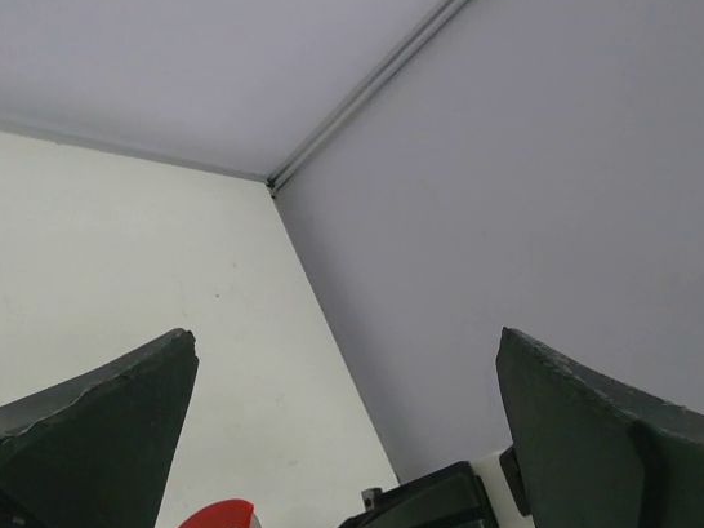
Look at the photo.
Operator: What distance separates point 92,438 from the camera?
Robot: roughly 0.09 meters
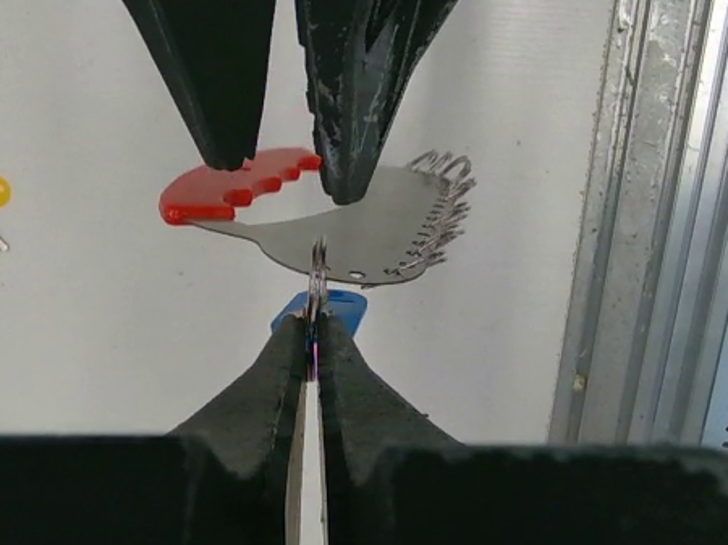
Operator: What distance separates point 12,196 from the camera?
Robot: roughly 0.43 meters
